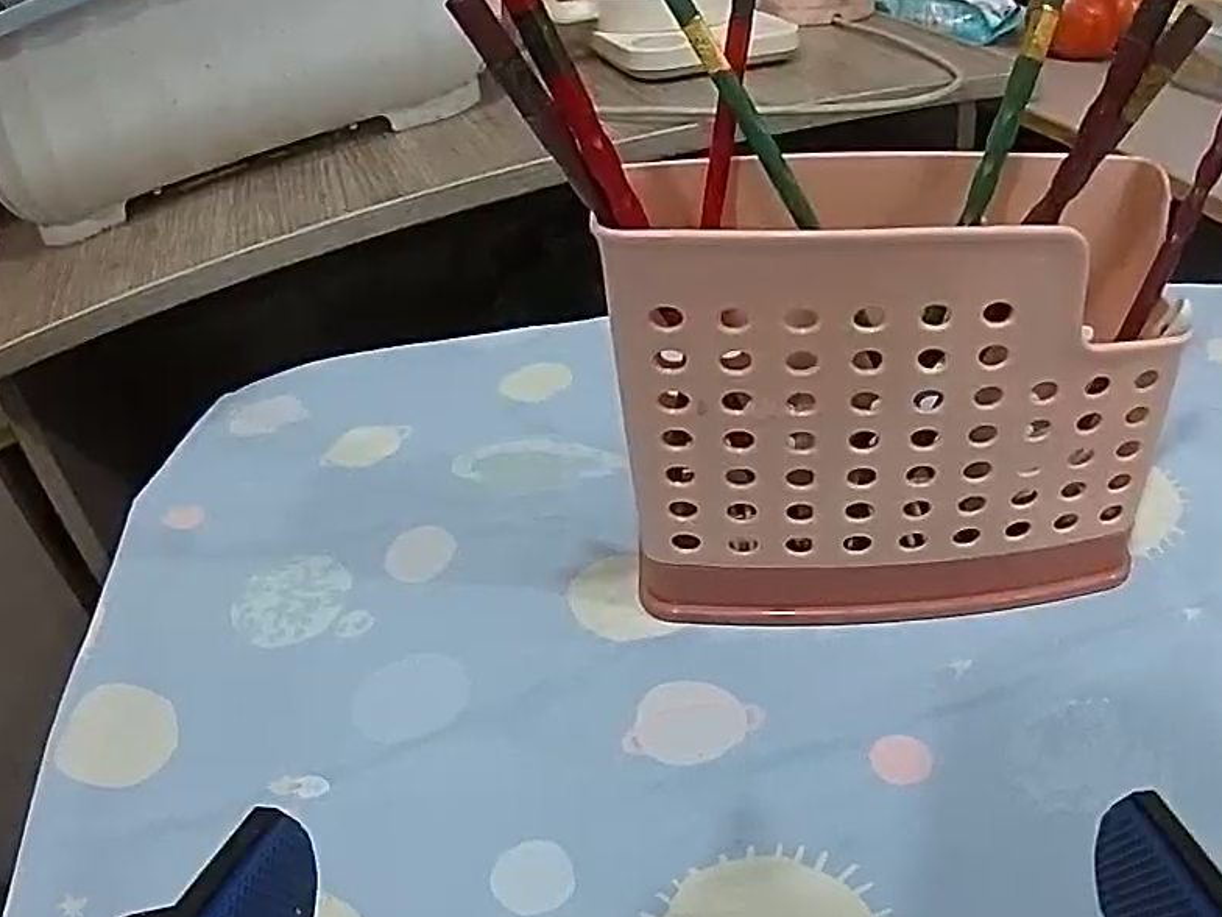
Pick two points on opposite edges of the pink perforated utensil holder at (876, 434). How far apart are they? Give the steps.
True size ≈ 15.7 cm
Edges: (885, 155), (909, 616)
Size in the image = √((909 − 885)² + (616 − 155)²) = 462 px
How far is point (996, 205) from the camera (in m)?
0.299
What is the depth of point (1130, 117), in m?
0.227
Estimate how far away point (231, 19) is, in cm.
48.3
